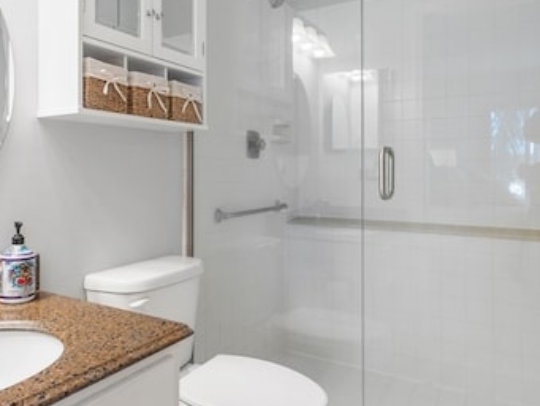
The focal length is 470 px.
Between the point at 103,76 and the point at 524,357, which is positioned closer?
the point at 103,76

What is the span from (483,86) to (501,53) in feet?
0.55

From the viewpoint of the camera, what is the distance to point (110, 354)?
85cm

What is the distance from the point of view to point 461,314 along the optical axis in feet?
8.15

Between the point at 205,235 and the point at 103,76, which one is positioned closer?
the point at 103,76

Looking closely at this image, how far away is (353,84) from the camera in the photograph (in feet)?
8.31

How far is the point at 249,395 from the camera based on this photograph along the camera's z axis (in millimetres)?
1396

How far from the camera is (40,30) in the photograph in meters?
1.27

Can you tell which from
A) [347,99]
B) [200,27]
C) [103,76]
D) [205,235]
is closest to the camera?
[103,76]

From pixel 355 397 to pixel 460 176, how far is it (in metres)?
1.18

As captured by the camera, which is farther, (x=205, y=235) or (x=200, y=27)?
(x=205, y=235)

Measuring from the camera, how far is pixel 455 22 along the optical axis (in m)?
2.45

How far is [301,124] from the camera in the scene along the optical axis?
8.40ft

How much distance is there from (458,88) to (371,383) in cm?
152

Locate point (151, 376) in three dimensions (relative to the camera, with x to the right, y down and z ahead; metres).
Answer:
(-0.24, 0.34, 0.92)

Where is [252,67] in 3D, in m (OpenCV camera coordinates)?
(-0.10, -0.69, 2.36)

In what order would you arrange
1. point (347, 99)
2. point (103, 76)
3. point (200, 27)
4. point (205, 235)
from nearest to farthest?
point (103, 76)
point (200, 27)
point (205, 235)
point (347, 99)

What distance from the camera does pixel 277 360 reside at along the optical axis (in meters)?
2.51

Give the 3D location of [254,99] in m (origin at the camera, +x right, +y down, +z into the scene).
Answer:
(-0.09, -0.52, 2.36)

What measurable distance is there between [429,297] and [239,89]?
142cm

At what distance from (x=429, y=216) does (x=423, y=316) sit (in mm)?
506

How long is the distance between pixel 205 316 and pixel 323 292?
2.36ft

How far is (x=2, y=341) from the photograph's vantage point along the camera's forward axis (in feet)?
3.29
